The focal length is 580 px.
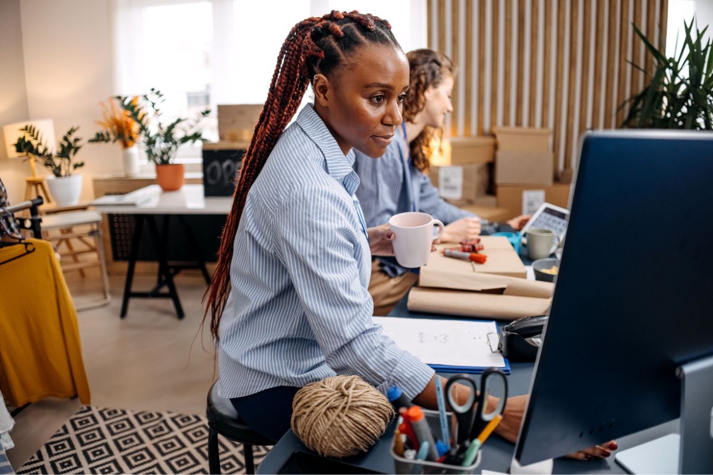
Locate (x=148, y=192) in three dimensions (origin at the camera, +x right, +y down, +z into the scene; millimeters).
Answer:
(-1372, -296, 3805)

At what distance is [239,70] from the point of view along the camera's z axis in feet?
16.1

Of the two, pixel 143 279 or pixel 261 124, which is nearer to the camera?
pixel 261 124

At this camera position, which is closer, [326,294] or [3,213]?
[326,294]

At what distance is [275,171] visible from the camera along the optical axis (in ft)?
3.32

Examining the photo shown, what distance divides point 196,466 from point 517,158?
3.02m

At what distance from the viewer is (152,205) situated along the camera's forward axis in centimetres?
347

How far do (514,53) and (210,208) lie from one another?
2.64m

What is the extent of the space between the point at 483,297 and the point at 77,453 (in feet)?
5.97

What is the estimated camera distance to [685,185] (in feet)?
1.80

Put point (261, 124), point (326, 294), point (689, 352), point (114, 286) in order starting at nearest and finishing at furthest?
point (689, 352)
point (326, 294)
point (261, 124)
point (114, 286)

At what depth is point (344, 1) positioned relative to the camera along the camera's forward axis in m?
4.66

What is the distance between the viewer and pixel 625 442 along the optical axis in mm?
852

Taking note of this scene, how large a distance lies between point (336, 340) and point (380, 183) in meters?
1.16

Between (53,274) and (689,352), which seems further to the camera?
(53,274)

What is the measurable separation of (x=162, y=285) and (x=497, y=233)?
267 cm

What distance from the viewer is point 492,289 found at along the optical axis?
144 cm

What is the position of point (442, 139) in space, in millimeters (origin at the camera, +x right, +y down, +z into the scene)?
(634, -717, 4223)

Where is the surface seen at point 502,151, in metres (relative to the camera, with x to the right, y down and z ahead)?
(1.06, -0.63, 4.20)

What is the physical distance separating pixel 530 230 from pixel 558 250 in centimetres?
11

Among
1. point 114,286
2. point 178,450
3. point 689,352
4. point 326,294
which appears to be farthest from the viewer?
point 114,286

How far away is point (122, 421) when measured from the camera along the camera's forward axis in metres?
2.52

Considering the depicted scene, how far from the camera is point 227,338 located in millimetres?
1097
